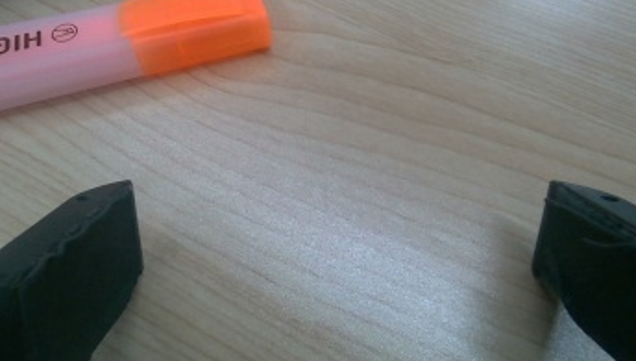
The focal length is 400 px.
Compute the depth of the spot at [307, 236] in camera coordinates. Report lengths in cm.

10.1 cm

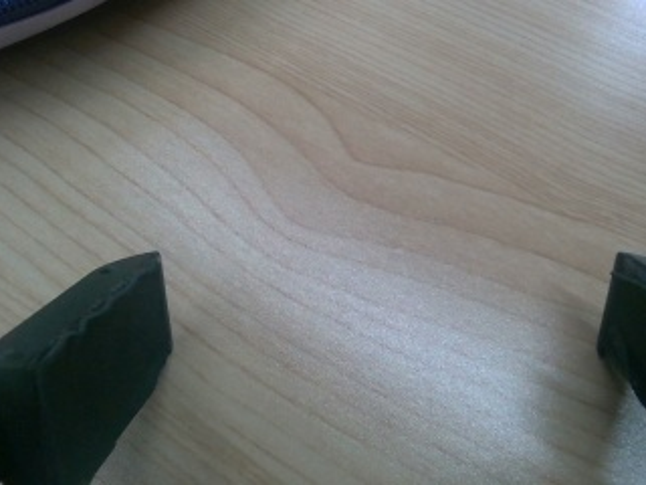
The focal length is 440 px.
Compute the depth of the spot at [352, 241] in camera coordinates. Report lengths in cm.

10.8 cm

